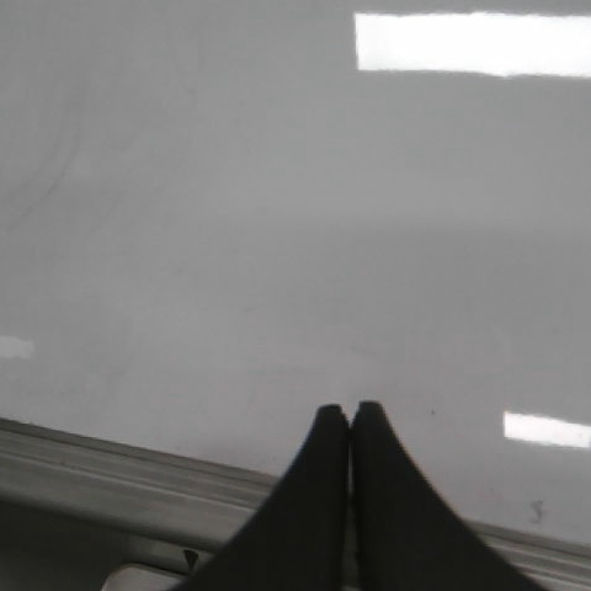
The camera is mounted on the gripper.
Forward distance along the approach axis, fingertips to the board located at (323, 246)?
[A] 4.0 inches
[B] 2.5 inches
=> B
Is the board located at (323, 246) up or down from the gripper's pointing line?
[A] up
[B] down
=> A
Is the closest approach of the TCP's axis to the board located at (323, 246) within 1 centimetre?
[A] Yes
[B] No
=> B
